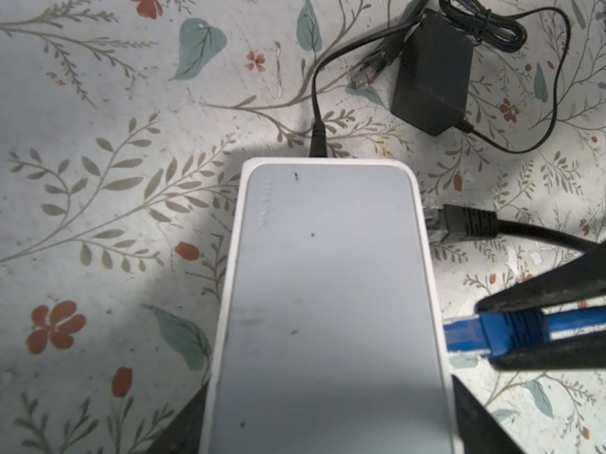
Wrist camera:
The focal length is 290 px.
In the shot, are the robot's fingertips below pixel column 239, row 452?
no
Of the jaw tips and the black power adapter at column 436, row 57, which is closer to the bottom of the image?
the jaw tips
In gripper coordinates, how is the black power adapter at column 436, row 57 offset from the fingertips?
60 mm to the right, 94 mm up and 119 mm forward
